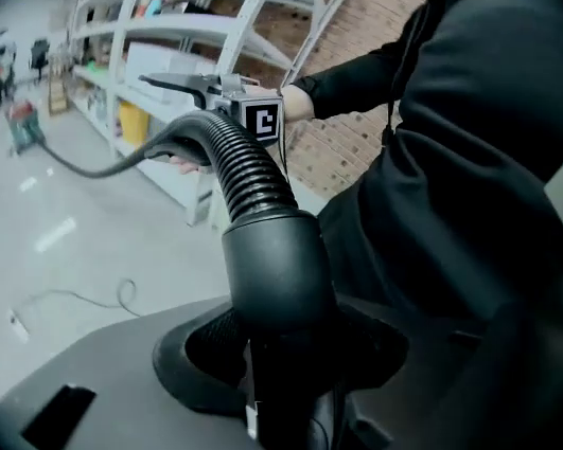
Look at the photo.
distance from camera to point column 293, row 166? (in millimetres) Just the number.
1205
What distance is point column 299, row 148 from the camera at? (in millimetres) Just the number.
1103
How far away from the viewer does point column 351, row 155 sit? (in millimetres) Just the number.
1004
